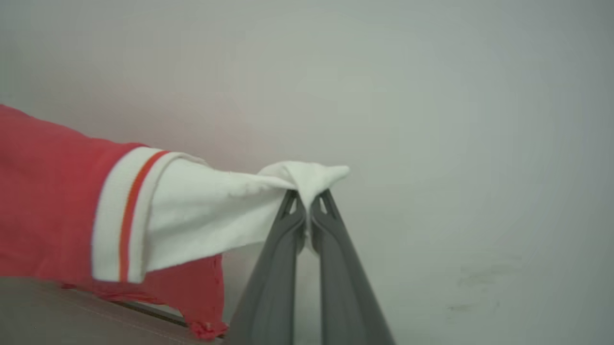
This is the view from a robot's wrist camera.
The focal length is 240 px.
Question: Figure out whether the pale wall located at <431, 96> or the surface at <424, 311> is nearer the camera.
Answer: pale wall located at <431, 96>

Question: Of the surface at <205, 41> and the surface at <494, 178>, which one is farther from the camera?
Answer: surface at <494, 178>

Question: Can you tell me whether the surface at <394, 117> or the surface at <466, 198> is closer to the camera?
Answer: surface at <394, 117>

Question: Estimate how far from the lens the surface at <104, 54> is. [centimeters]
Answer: 24.5

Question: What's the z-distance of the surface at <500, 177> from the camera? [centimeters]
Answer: 26.5

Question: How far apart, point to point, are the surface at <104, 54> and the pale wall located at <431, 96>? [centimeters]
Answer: 35.1

